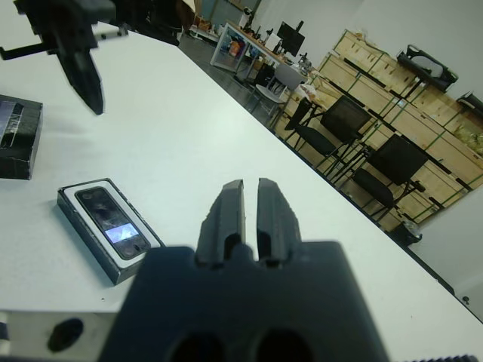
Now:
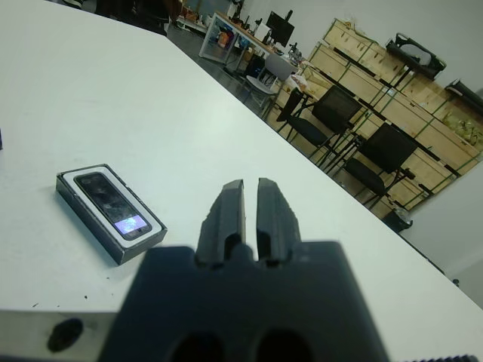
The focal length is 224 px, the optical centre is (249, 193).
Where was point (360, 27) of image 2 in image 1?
[370, 38]
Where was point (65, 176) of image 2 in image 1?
[66, 191]
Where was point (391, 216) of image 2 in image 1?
[400, 229]
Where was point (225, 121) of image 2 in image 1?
[232, 132]
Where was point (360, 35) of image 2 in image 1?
[371, 46]
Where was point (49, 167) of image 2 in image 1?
[52, 180]
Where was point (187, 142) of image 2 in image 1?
[192, 154]
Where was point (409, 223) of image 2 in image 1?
[418, 237]
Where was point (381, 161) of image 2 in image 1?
[390, 172]
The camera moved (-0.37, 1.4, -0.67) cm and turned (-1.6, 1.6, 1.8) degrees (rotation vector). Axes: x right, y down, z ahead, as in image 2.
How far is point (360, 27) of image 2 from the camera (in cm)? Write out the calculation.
Match in image 1: (370, 38)
Lens distortion: small
With the camera's turn undone = (370, 38) rotated by (1.6, -1.6, -1.8) degrees = (359, 27)
Shift in x = 359 - 360 = -1 px, too small to triangulate
Estimated depth ~ 256.5 cm
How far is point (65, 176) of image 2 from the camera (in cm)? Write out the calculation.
Match in image 1: (66, 191)
Lens distortion: small
With the camera's turn undone = (66, 191) rotated by (1.6, -1.6, -1.8) degrees = (55, 191)
Shift in y = 191 - 176 = 15 px
Pixels from centre = 191 - 193 = -2 px
Depth = (focal length * move down - pixels from centre * move ahead) / shift = (224 * 1.4 - (-2) * (-0.67)) / 15 = (313.6 - 1.34) / 15 = 312.26 / 15 = 20.8 cm
